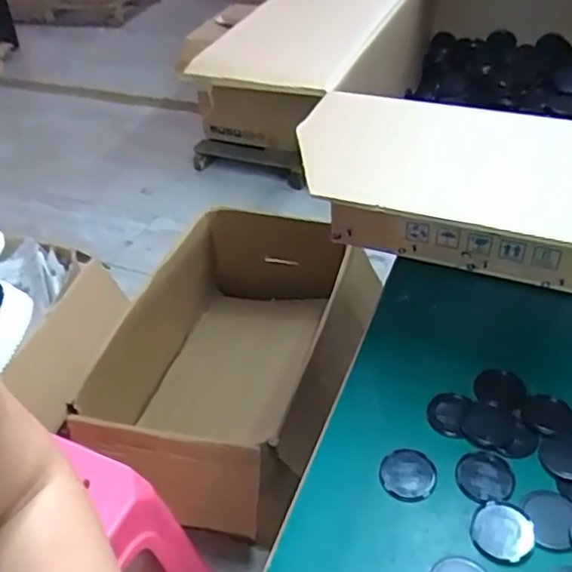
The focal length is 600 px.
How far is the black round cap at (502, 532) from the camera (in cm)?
49.9
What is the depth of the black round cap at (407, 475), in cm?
54.6
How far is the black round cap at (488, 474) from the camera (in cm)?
54.1
